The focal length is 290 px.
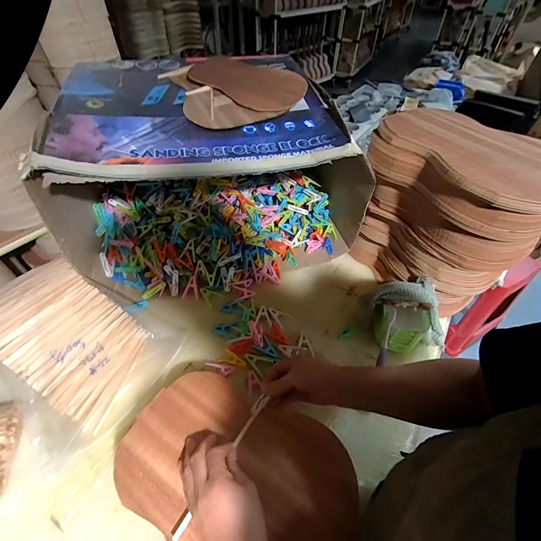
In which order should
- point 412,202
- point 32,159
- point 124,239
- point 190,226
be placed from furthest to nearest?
point 190,226 → point 124,239 → point 412,202 → point 32,159

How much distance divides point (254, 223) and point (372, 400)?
48.3cm

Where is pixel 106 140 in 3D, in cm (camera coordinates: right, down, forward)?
(-27.5, -21.8, 48.3)

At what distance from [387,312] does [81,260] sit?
59.8 cm

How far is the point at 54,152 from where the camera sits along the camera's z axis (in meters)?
0.45

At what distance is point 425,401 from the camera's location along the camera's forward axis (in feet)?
1.25

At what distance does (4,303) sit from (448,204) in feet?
2.50

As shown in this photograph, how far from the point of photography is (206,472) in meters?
0.35

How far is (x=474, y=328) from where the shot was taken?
4.396ft

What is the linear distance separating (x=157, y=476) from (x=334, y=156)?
55.6 cm

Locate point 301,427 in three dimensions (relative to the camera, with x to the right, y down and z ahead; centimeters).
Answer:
(4.5, 23.0, 42.4)

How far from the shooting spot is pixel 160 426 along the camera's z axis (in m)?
0.43

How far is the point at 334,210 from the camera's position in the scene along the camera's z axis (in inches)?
29.80

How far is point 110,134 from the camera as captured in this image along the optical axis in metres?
0.49

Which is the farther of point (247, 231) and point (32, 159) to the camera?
point (247, 231)

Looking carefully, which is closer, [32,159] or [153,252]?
[32,159]

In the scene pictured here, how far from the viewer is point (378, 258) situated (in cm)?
70.1

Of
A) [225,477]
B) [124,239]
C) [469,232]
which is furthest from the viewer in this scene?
[124,239]

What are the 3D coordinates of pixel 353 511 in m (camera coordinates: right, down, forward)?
(0.105, 0.305, 0.366)

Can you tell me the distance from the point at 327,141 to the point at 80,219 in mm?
523

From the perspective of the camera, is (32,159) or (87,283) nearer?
(32,159)

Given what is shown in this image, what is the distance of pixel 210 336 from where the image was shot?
1.970ft

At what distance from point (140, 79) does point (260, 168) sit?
405 mm
